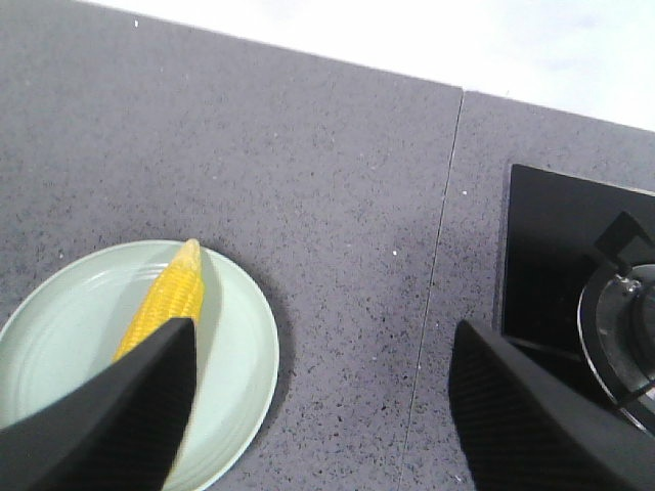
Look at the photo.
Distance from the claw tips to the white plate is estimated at 32.2 cm.
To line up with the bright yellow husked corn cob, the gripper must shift left.
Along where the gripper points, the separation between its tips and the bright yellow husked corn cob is 21.5 cm.
